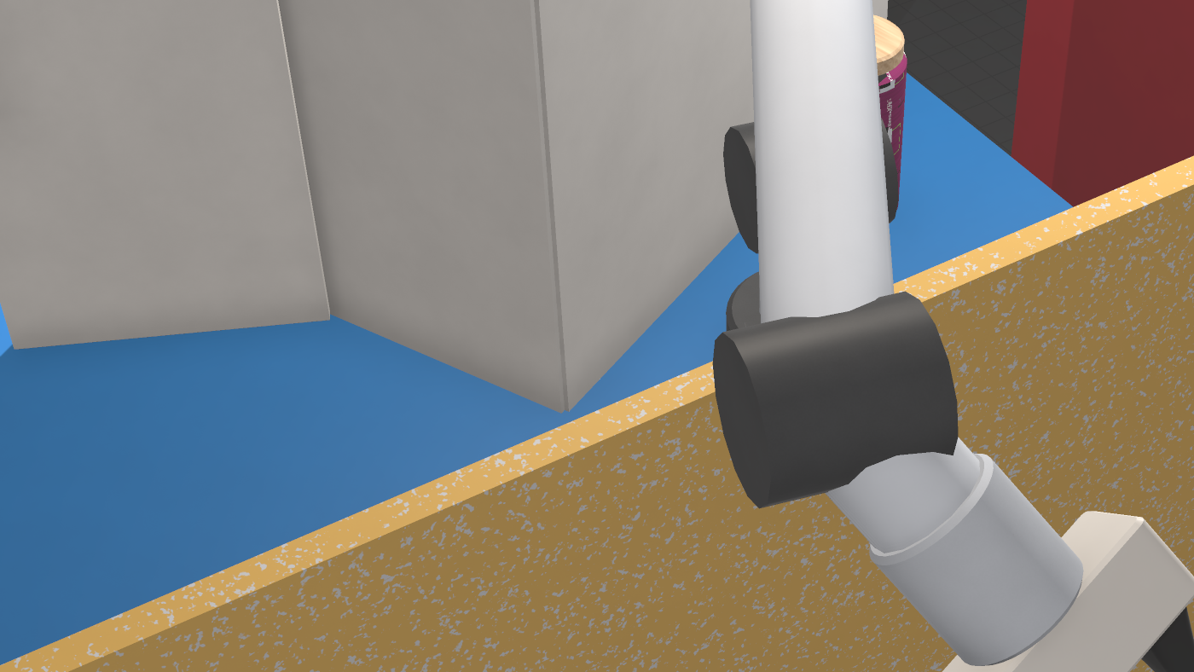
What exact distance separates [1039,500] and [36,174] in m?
0.689

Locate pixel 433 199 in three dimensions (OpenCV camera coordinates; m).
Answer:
(-0.107, -0.089, 1.418)

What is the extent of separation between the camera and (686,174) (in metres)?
1.504

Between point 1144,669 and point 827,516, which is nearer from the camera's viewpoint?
point 827,516

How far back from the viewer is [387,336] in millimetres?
1540

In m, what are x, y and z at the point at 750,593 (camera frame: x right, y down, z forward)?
(0.085, 0.143, 1.203)

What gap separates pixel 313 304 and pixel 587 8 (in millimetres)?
354

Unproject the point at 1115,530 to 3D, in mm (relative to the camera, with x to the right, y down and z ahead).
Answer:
(250, 94, 1045)

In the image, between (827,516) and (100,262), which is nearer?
(827,516)

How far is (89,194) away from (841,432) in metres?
0.679

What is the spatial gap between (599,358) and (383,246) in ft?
0.548

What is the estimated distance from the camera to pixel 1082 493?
132.1 centimetres

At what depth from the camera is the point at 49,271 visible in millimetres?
1504

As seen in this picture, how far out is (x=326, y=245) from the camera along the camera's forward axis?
151.7cm

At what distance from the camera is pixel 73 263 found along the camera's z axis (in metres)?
1.501

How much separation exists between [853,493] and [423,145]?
1.615ft

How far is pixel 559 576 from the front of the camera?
3.633ft

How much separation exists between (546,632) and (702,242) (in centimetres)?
50.1

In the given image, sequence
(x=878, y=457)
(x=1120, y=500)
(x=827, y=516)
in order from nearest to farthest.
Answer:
(x=878, y=457), (x=827, y=516), (x=1120, y=500)

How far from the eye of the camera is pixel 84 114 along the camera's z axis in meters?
1.421

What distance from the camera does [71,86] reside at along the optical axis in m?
1.405

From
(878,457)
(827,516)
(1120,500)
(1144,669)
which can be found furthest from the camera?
(1144,669)

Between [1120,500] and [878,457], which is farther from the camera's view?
[1120,500]
